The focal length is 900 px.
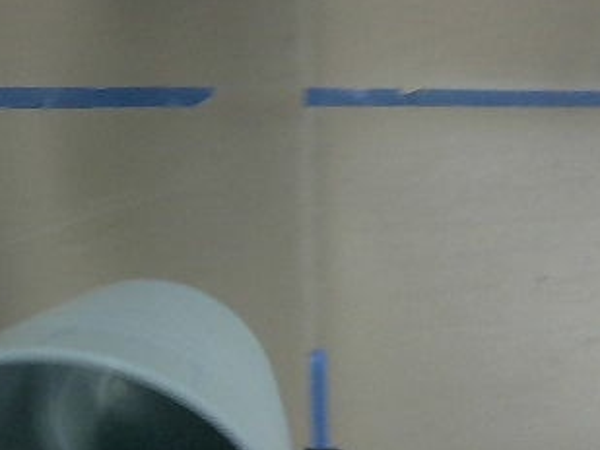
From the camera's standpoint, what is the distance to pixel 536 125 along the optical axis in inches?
21.29

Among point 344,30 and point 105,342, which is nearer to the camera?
point 105,342

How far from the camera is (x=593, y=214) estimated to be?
1.864ft

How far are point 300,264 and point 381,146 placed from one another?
7.9 centimetres

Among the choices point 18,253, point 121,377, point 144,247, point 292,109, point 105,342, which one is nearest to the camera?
point 105,342

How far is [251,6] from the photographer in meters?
0.449

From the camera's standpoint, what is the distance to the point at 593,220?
1.865ft

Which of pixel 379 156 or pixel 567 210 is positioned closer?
pixel 379 156

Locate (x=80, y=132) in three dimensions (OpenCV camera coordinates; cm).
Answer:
(-10.3, -4.3, 41.7)

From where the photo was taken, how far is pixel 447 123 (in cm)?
51.2

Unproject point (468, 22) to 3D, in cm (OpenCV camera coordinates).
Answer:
(9.4, -11.4, 51.0)

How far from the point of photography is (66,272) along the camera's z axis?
42.1cm

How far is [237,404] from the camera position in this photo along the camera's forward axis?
15.8 cm

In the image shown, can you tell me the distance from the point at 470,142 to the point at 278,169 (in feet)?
0.400

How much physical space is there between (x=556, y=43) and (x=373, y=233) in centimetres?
16.3

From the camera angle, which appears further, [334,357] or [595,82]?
[595,82]

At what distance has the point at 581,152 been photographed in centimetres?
55.8

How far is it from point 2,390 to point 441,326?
1.124 ft

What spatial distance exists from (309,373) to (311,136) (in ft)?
0.415

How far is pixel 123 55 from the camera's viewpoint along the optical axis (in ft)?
1.384

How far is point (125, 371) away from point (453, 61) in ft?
1.306

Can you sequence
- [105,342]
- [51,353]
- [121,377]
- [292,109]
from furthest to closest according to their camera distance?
[292,109]
[121,377]
[105,342]
[51,353]

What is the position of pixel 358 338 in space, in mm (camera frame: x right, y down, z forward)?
(31, 62, 500)
